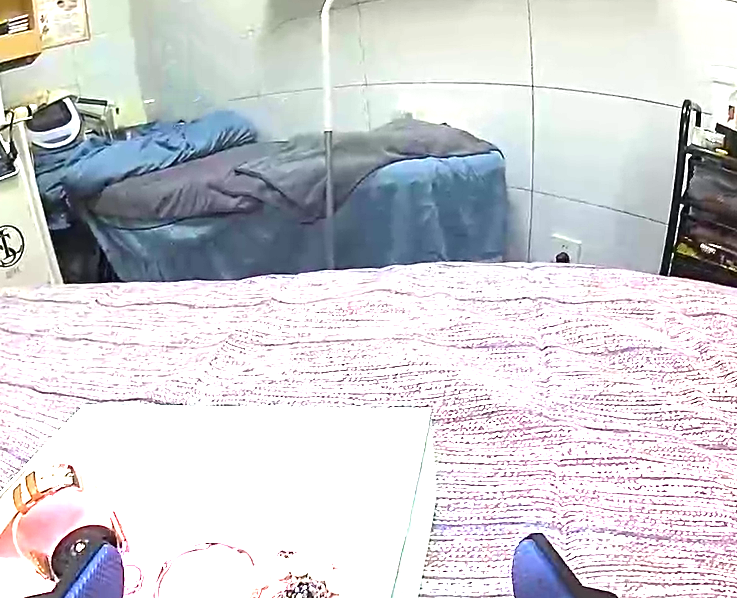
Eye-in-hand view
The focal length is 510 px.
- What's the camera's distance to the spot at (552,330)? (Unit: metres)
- 0.35 metres
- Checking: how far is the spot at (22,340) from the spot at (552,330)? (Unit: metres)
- 0.52 metres
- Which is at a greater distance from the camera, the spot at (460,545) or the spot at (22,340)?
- The spot at (22,340)
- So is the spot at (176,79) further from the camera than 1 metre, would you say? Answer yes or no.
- Yes
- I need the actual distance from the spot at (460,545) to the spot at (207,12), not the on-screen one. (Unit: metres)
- 2.47 metres
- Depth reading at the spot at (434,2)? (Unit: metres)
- 1.34 metres
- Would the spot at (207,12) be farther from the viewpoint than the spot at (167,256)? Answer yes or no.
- Yes
